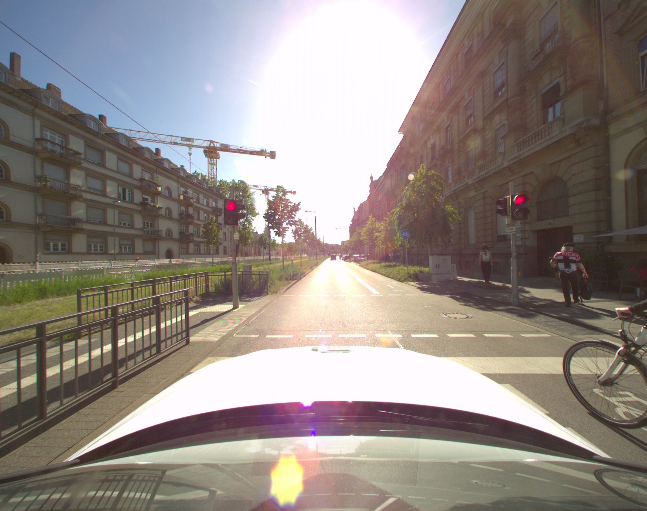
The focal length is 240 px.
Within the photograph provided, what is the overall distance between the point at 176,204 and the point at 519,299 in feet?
147

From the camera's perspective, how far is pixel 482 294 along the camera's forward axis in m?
8.92

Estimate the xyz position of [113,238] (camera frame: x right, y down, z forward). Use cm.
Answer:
(-2437, -174, 2756)

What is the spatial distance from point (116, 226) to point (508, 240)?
38042 millimetres

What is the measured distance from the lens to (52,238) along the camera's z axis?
21896 millimetres

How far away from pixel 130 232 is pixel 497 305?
124 feet

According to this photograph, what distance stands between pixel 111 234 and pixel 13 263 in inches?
351

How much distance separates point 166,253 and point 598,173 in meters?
44.7

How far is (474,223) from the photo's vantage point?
1832 centimetres

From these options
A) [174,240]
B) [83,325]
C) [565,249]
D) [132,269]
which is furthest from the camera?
[174,240]

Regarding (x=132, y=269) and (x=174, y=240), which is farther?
(x=174, y=240)

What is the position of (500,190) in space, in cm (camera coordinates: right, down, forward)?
(1062, -385, 1495)

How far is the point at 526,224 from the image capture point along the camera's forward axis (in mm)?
13017

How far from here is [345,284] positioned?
42.6ft

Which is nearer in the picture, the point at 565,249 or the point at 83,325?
the point at 83,325

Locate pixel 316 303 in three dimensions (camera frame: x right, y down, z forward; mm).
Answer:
(-383, 1566, 7818)

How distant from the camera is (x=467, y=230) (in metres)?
19.2

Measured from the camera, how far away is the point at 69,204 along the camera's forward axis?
2320 centimetres

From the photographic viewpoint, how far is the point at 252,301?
26.7 ft

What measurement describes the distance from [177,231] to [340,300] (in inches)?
1561

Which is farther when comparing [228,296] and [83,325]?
[228,296]

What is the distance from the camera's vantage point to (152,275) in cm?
1568

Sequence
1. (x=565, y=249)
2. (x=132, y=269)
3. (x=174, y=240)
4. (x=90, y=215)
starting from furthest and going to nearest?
(x=174, y=240) → (x=90, y=215) → (x=132, y=269) → (x=565, y=249)
